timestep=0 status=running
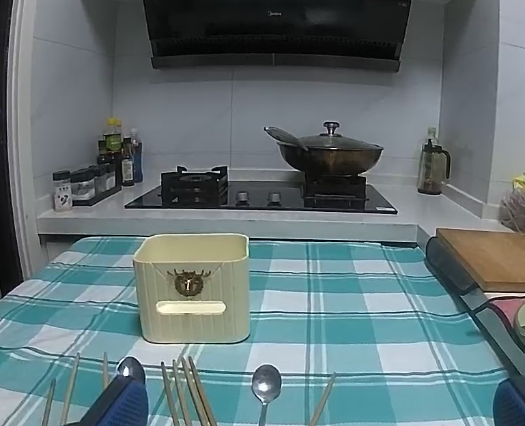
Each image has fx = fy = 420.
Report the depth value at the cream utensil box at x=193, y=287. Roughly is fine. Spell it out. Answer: fifty-five centimetres
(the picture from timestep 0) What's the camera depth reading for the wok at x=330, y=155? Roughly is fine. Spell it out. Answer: one hundred fourteen centimetres
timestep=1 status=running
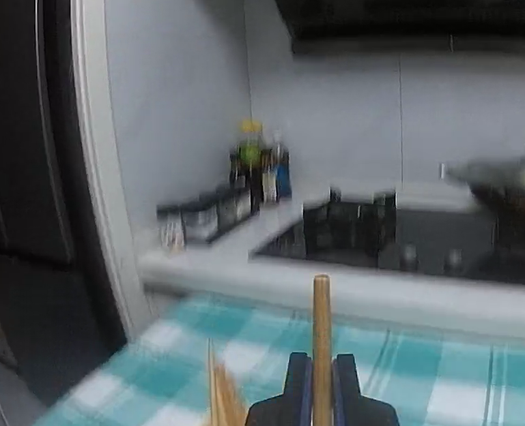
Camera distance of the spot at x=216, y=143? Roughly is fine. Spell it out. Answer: one hundred eighteen centimetres
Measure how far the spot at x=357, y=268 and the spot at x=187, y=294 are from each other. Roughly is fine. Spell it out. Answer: thirty-seven centimetres
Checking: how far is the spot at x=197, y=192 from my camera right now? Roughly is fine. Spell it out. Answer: one hundred eleven centimetres
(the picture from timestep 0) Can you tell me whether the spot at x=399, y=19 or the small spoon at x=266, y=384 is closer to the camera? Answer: the small spoon at x=266, y=384
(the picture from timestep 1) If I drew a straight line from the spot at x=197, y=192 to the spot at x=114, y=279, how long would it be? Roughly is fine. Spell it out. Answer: thirty-four centimetres
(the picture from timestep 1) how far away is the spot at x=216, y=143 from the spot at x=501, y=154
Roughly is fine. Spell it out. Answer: seventy-nine centimetres
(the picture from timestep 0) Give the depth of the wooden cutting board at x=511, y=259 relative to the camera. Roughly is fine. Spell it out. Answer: sixty-six centimetres
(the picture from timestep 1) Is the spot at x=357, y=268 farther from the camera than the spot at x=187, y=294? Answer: no
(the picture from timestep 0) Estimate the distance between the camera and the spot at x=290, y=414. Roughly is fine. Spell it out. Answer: forty-two centimetres
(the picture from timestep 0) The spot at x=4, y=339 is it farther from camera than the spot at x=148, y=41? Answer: no
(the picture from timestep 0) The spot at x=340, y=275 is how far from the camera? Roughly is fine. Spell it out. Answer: eighty-one centimetres
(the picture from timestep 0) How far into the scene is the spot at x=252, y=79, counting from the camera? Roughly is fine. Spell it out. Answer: one hundred forty-nine centimetres
